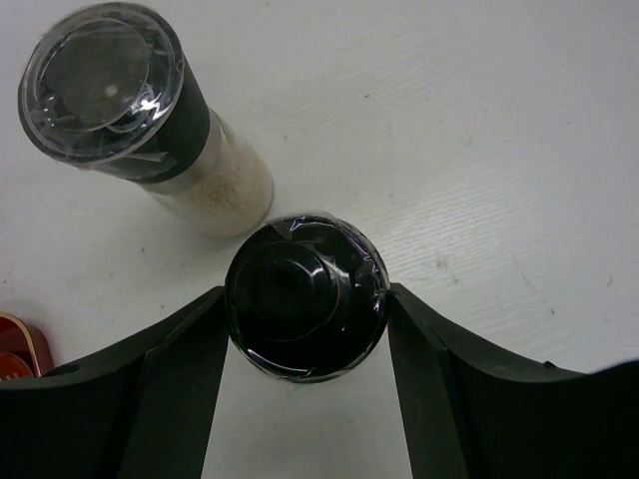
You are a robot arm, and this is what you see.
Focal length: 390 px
What is the distance between the camera and the spot at pixel x=512, y=87? Answer in centimeters.
approx. 25cm

what is distance of the spot at pixel x=115, y=252 to the camera
Answer in centimeters.
approx. 26cm

Am I right that the spot at pixel x=335, y=291 is closer to the camera than the spot at pixel x=501, y=263, or not? Write 1 for yes and 0 for no.
1

Estimate, in the real 3D scene, the distance from the spot at pixel x=115, y=252 to the spot at pixel x=512, y=87. Answer in centimeters.
approx. 29cm

Find the distance between the spot at pixel x=356, y=92 and the camera. Answer in centimeters.
approx. 27cm

How far from the camera would you say the spot at pixel x=264, y=34 is? Answer in centimeters.
approx. 28cm

distance camera the spot at pixel x=245, y=293
Answer in centimeters.
approx. 13cm

